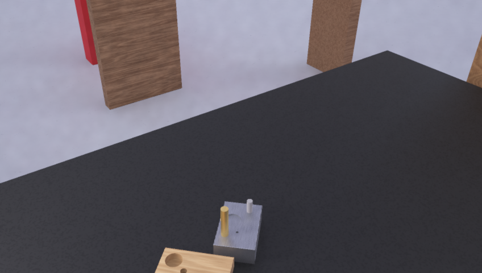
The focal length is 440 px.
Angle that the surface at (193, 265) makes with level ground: 0 deg
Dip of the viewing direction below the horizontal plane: 34 deg
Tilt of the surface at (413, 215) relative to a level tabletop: 0 deg
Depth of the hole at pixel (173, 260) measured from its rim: 0.5 inches
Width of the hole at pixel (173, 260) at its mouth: 1.1 inches
